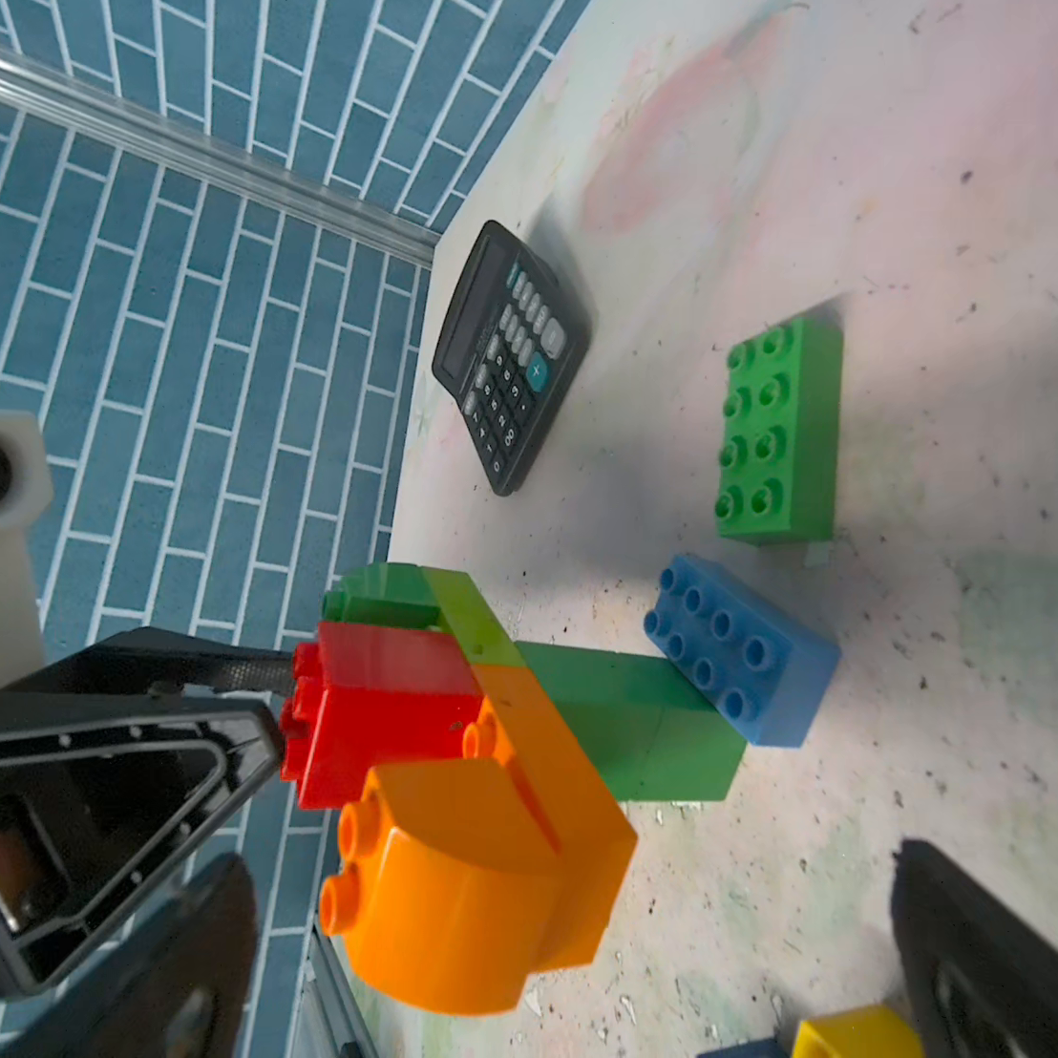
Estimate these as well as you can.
Operator: What's the minimum gripper opening that fits around the orange oblong brick near x=442, y=897 in centimetres?
Robot: 4.2
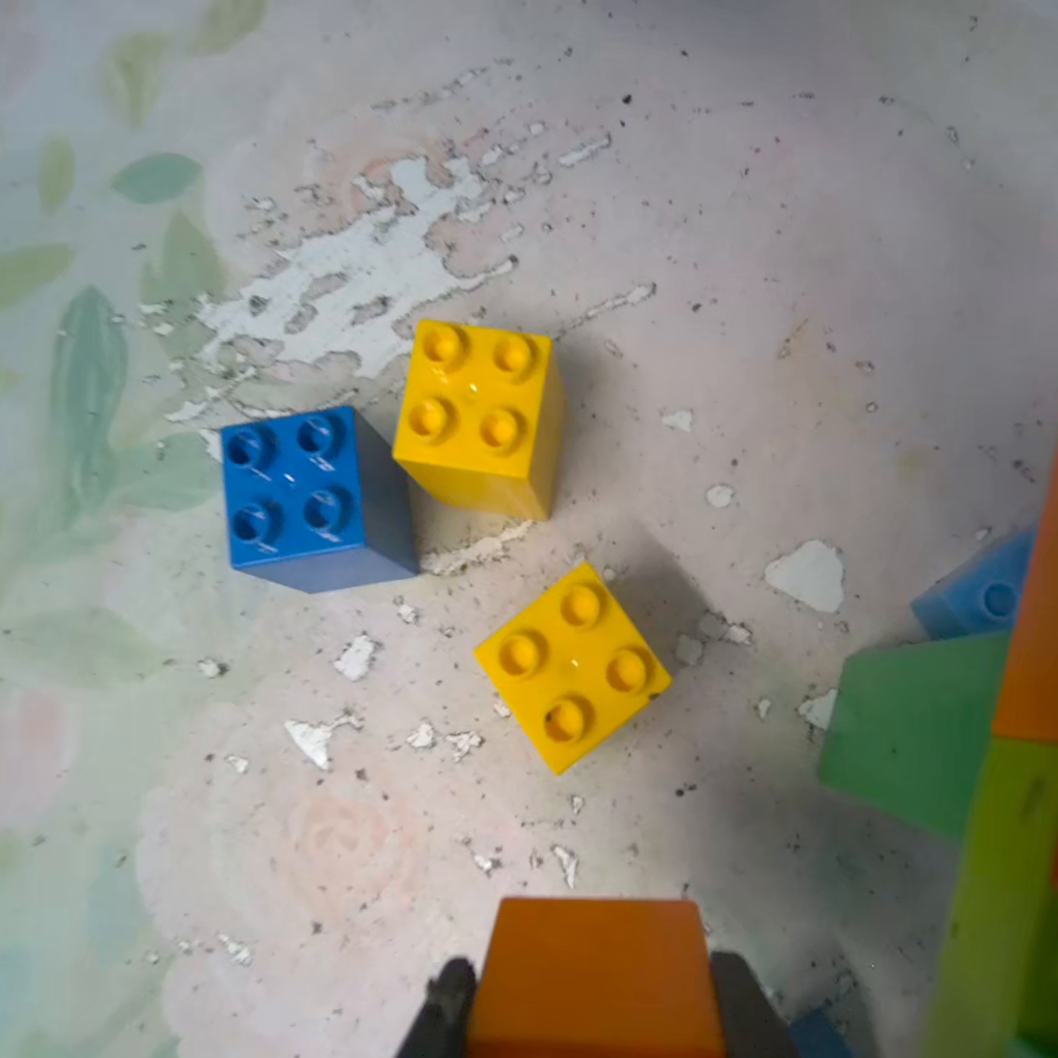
Operator: What's the minimum gripper opening that fits around the small orange plastic studded brick near x=572, y=666 in centimetres?
Robot: 3.1
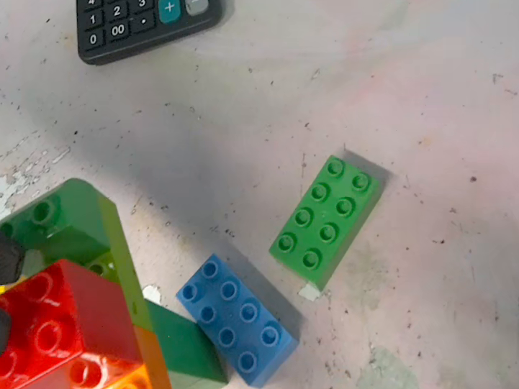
Operator: What's the minimum gripper opening that fits around the green toy block near x=329, y=217 in centimetres?
Robot: 3.4
